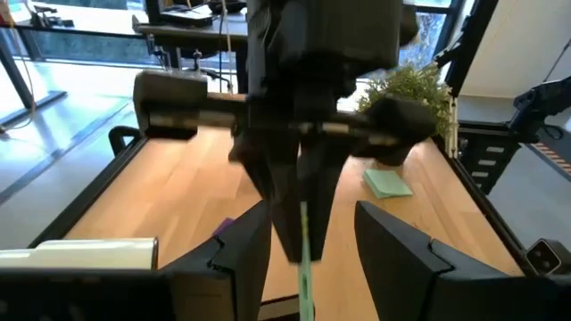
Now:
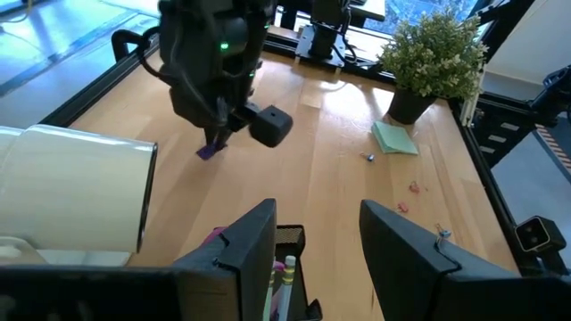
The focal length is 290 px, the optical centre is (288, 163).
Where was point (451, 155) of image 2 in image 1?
[444, 189]
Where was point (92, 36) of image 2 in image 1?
[91, 127]
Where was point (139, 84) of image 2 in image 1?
[137, 173]
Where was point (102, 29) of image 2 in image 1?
[99, 120]
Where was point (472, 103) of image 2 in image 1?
[453, 137]
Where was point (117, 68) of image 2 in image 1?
[116, 162]
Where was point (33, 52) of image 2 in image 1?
[37, 152]
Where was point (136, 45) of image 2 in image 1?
[131, 138]
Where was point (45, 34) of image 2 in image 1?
[48, 133]
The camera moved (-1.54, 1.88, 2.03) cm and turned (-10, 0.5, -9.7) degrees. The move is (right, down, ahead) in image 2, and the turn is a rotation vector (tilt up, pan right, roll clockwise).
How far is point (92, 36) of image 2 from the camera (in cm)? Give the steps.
Same point in image 1: (91, 127)
Lens distortion: small
Corrected for the turn = (91, 127) rotated by (10, -0.5, 9.7) degrees = (91, 38)
Parallax in y = 38 - 36 = 2 px, too small to triangulate
Depth ≈ 214.8 cm
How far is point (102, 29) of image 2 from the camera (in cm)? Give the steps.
Same point in image 1: (99, 120)
Lens distortion: small
Corrected for the turn = (99, 120) rotated by (10, -0.5, 9.7) degrees = (100, 32)
Parallax in y = 32 - 29 = 3 px, too small to triangulate
Depth ≈ 223.3 cm
